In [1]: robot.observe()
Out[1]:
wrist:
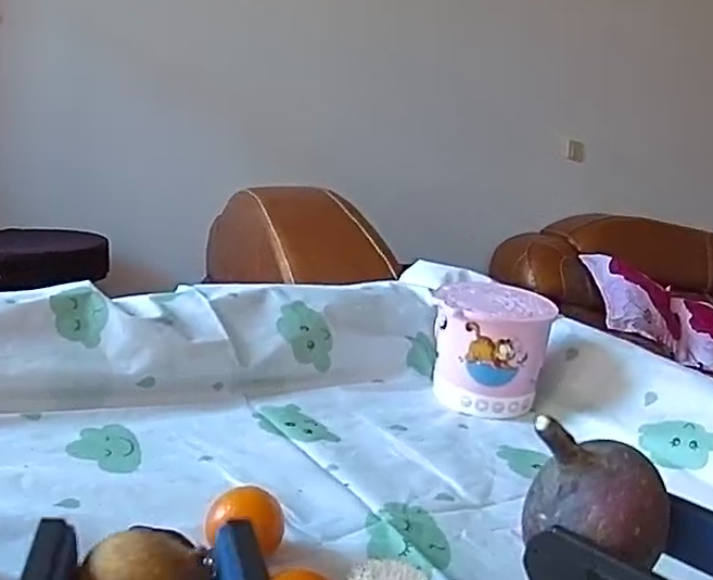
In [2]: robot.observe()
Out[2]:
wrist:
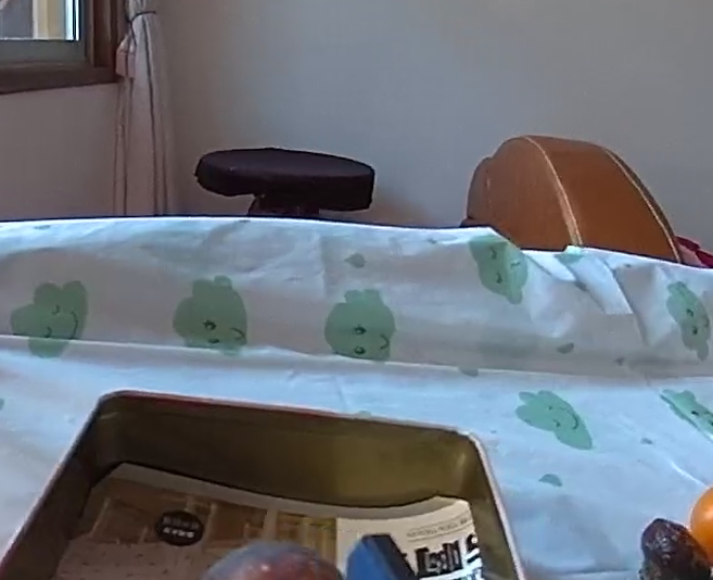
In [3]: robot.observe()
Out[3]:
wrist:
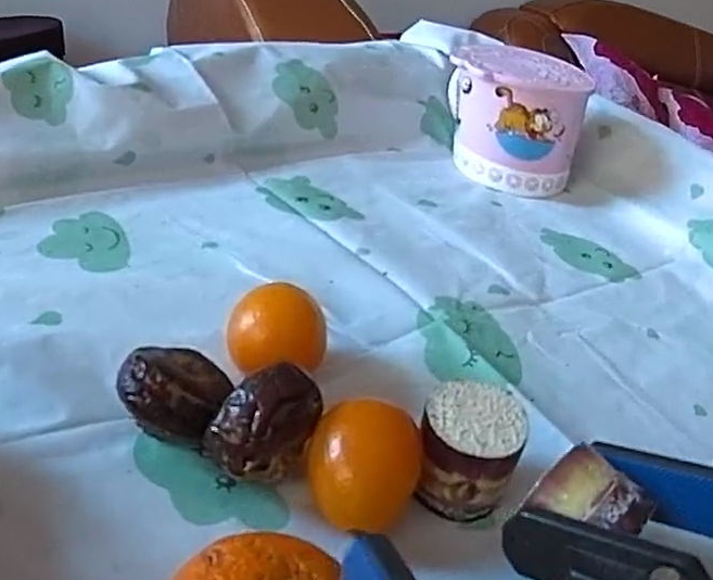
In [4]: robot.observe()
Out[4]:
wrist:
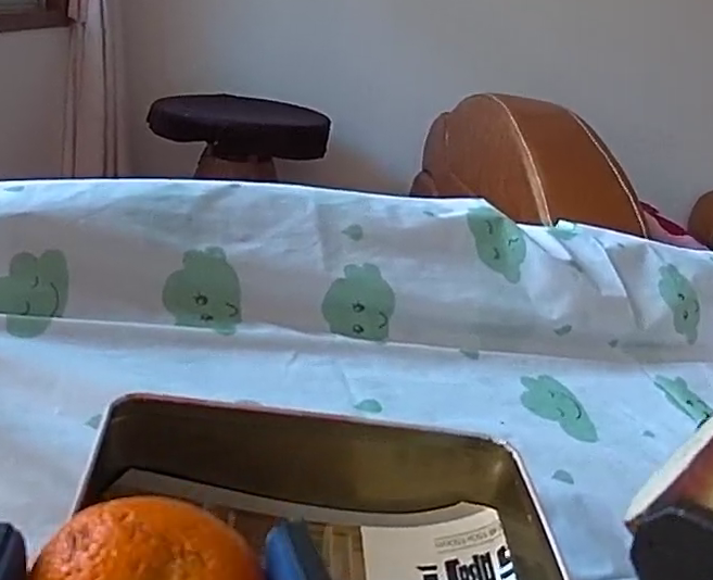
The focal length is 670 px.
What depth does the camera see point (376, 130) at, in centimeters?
Approx. 254 centimetres.
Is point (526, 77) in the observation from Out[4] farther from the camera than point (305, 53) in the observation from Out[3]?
Yes.
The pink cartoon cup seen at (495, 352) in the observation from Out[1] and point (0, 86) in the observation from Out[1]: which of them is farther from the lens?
Point (0, 86) in the observation from Out[1].
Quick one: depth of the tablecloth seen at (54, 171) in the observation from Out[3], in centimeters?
Approx. 34 centimetres.
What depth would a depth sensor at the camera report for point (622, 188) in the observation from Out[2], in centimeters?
Approx. 146 centimetres.
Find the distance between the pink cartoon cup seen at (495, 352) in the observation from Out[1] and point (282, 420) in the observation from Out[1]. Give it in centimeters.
Approx. 17 centimetres.
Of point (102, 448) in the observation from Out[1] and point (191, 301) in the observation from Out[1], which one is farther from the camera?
Point (191, 301) in the observation from Out[1].
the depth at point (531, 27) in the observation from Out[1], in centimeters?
Approx. 277 centimetres.
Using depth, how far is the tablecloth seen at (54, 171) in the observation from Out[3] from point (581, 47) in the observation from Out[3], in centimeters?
Approx. 239 centimetres.
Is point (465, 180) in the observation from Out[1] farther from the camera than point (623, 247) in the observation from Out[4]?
Yes.
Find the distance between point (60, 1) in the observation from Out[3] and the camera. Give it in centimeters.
Approx. 210 centimetres.
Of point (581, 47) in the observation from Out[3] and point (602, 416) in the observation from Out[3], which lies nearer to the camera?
Point (602, 416) in the observation from Out[3].
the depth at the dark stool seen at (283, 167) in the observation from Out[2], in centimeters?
Approx. 215 centimetres.
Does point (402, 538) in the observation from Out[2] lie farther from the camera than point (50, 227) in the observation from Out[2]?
No.
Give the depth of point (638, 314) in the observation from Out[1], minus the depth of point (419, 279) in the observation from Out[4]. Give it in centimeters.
185 centimetres.
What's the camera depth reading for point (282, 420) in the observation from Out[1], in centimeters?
Approx. 44 centimetres.
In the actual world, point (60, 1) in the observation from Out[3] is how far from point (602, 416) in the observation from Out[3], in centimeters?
Approx. 244 centimetres.
